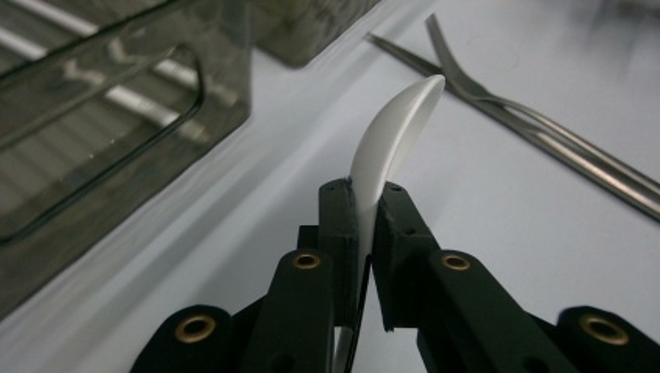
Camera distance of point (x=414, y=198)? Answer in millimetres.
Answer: 176
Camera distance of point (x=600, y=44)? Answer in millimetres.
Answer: 284
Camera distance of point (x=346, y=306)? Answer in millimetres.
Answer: 80
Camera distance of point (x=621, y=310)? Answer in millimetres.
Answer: 163
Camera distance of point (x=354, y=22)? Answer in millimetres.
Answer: 242
